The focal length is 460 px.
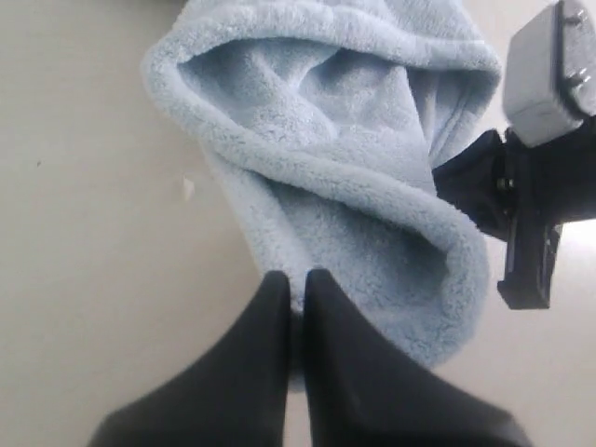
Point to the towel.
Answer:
(335, 149)

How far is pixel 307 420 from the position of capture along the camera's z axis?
0.25 metres

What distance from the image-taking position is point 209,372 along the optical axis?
0.07 metres

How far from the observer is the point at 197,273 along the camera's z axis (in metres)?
0.25

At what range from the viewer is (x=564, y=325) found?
351mm

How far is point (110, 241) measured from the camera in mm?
242

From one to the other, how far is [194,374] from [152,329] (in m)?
0.18

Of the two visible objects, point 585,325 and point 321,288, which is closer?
point 321,288

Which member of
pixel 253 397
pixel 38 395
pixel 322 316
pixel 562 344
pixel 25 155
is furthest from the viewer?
pixel 562 344

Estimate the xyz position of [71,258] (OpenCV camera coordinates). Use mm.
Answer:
(-112, 28, 231)

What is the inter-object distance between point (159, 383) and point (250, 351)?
17.4cm

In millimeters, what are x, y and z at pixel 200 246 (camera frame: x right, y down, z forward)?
(-54, 25, 260)

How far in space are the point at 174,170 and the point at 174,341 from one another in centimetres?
9.6

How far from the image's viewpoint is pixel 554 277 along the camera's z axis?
0.36m

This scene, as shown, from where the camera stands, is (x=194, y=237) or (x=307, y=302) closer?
(x=307, y=302)

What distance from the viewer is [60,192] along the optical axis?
0.790 ft

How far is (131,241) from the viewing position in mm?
246
